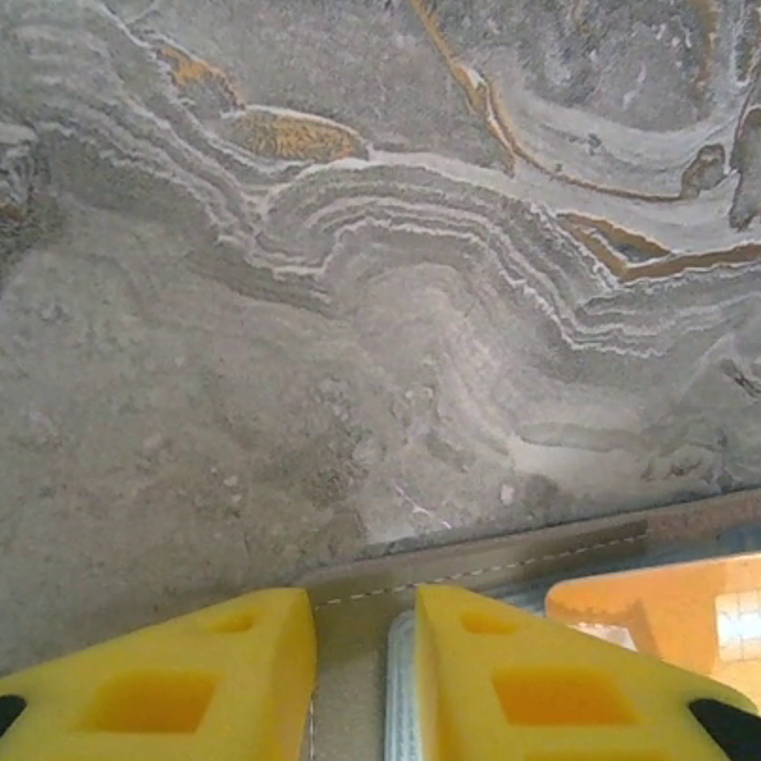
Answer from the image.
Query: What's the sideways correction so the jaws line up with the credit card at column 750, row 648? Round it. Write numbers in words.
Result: Right two inches
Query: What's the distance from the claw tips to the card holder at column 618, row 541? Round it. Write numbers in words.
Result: Two inches
